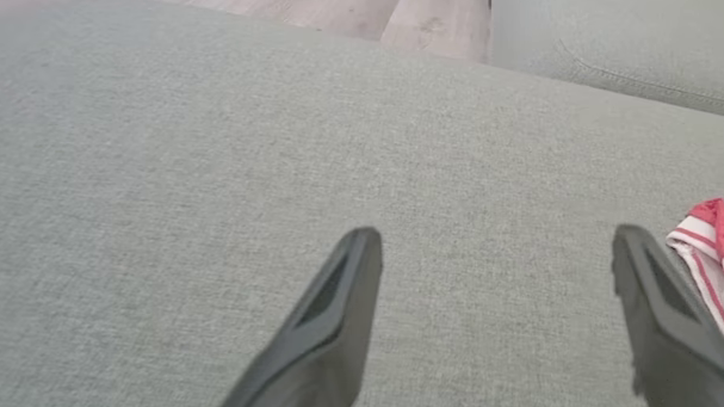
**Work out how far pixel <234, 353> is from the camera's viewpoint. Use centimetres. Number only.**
21.9

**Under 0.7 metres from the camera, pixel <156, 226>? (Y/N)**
Y

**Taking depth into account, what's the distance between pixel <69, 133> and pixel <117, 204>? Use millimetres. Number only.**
67

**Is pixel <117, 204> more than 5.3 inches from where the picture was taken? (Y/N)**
Y

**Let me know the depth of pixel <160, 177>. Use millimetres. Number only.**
291

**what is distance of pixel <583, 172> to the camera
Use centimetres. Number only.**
32.2

